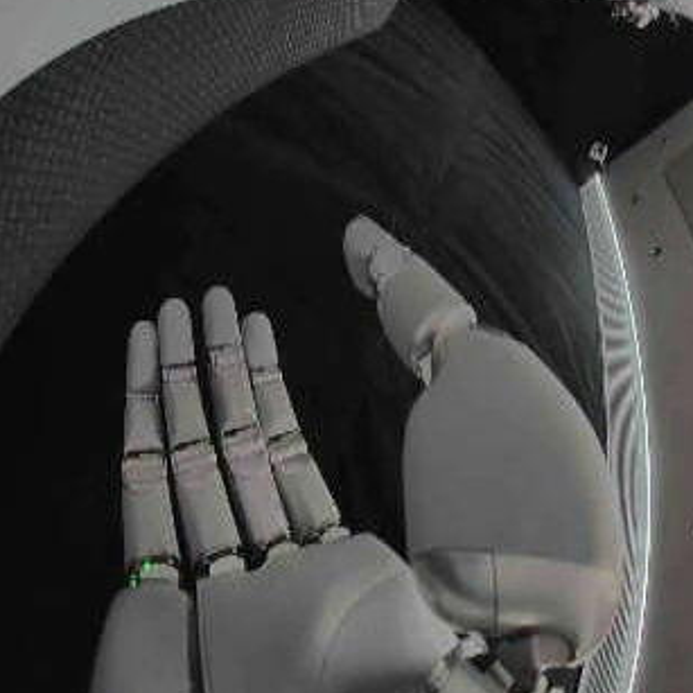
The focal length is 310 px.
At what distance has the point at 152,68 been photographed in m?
0.165

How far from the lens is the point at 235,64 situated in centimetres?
25.6

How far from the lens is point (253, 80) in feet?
1.016

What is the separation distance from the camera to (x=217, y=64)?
0.231 m

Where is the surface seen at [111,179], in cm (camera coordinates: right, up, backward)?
(-19.4, 11.3, -19.6)

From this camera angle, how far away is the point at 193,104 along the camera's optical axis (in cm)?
23.9

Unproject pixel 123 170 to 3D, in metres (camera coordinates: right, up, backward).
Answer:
(-0.189, 0.122, -0.204)

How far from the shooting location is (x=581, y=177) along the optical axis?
2.087 m

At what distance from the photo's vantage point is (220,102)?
280mm

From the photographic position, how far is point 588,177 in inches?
80.89

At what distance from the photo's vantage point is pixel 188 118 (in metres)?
0.247
